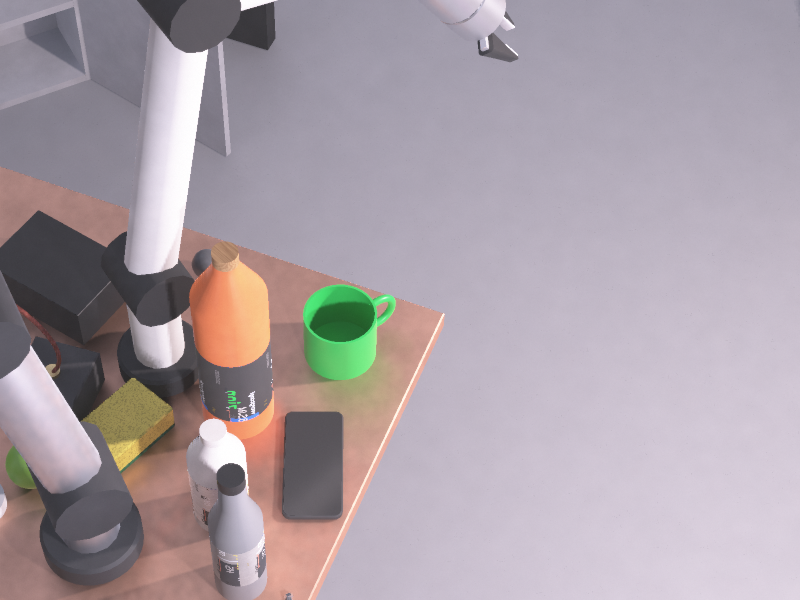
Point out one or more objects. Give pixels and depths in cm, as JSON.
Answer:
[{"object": "sponge", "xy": [132, 421], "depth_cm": 197.9}, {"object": "mug", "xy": [342, 330], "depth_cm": 211.2}]

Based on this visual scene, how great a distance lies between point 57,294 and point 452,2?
616 mm

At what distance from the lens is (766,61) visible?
3532mm

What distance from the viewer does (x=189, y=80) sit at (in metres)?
1.687

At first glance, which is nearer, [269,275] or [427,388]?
[269,275]

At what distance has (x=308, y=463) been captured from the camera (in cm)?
198.7

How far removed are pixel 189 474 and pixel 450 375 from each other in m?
1.203

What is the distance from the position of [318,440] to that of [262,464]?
74 millimetres

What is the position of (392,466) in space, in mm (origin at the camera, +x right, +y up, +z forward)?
(-13, -292, 2898)

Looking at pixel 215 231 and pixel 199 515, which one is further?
pixel 215 231

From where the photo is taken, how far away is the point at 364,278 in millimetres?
3147

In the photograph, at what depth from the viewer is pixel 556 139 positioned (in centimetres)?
337.7

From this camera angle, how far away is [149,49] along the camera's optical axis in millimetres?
1675

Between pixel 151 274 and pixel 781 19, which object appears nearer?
pixel 151 274

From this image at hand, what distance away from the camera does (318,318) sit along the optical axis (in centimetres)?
209.8

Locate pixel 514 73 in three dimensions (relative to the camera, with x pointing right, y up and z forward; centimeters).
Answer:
(24.2, 47.8, 348.7)

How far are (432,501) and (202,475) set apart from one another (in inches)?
42.04

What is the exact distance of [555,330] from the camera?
3.087m
